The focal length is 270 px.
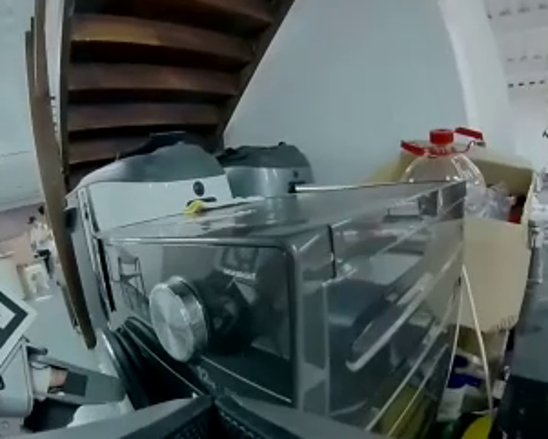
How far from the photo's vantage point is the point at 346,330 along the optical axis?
0.528 ft

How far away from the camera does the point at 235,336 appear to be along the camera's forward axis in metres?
0.157

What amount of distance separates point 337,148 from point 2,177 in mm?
4206

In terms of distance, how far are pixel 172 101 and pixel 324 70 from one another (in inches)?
38.04

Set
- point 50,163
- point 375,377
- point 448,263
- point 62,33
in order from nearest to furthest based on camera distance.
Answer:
point 375,377, point 448,263, point 62,33, point 50,163

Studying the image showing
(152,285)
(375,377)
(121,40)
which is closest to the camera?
(375,377)

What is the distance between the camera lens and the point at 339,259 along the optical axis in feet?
0.497

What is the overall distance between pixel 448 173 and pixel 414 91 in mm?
742

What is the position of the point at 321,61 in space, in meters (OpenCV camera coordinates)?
(0.270, -0.845, 1.435)

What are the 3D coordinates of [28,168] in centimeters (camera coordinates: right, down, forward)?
(-339.0, -87.6, 299.0)

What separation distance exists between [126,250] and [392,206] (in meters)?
0.267

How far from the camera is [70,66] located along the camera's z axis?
107.8cm

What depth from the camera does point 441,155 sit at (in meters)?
0.659

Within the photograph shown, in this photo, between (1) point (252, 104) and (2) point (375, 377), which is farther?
(1) point (252, 104)

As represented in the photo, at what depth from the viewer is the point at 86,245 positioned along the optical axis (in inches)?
34.95

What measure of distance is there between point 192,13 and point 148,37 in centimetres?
27.2

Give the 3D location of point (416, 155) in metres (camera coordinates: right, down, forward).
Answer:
(0.368, -0.170, 0.705)

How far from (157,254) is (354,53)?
1482 mm

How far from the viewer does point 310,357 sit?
136 mm

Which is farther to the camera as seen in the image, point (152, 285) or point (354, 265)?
point (152, 285)

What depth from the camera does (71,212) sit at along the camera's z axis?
92.2cm

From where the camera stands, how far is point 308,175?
1509mm

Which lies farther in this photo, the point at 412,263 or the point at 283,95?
the point at 283,95
